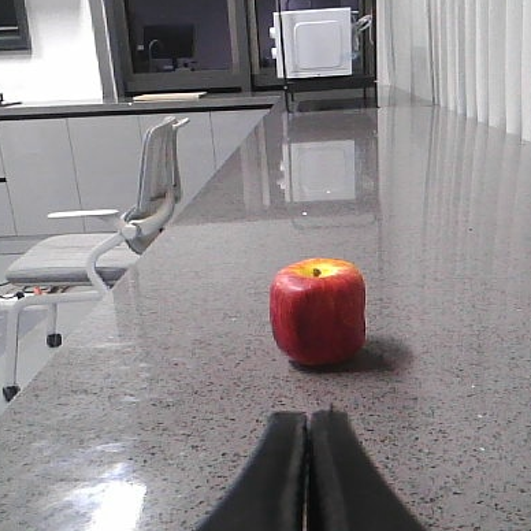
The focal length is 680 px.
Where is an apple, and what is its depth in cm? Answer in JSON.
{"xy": [318, 312], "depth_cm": 43.2}
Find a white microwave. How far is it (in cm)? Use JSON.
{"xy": [314, 43], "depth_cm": 262.0}
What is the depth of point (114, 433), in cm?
39.2
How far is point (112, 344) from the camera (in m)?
0.521
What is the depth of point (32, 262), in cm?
227.8
